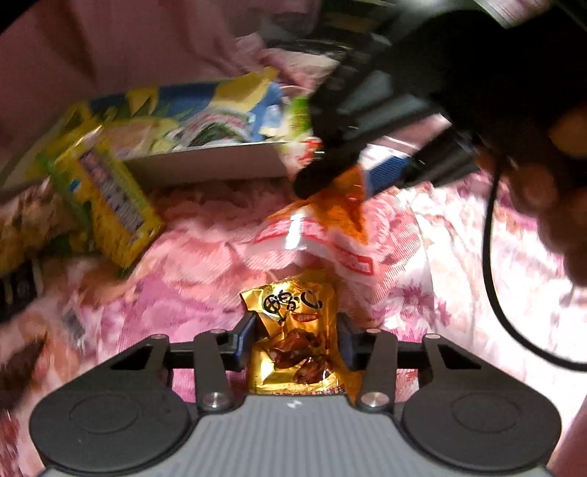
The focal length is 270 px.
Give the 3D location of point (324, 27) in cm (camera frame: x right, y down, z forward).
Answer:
(10.2, -80.7, 70.8)

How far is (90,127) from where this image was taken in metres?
0.141

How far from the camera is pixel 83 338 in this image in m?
0.126

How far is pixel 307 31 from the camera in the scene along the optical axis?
70.1 centimetres

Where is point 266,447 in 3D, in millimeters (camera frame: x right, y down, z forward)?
(-6, 39, 45)

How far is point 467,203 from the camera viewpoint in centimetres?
30.6

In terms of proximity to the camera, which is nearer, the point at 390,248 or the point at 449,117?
the point at 449,117

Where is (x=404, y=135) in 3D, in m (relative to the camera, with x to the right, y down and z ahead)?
(0.168, -0.184, 0.368)

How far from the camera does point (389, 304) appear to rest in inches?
7.09

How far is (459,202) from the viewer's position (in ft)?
0.989

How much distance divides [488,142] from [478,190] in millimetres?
317

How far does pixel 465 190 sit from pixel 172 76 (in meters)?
0.585

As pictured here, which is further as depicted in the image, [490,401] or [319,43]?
[319,43]

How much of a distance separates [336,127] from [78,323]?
0.187m

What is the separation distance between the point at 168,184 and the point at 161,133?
0.407ft

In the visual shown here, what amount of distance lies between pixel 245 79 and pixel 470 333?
1.445 feet

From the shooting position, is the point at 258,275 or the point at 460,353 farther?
the point at 258,275

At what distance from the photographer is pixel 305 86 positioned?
0.427m

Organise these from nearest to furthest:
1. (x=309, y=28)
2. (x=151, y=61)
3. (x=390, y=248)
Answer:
(x=390, y=248) < (x=151, y=61) < (x=309, y=28)

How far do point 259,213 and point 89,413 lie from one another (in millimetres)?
201

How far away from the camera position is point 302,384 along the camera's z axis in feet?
0.399

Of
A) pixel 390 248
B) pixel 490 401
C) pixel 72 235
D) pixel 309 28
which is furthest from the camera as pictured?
pixel 309 28

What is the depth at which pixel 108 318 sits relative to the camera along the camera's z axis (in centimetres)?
14.0
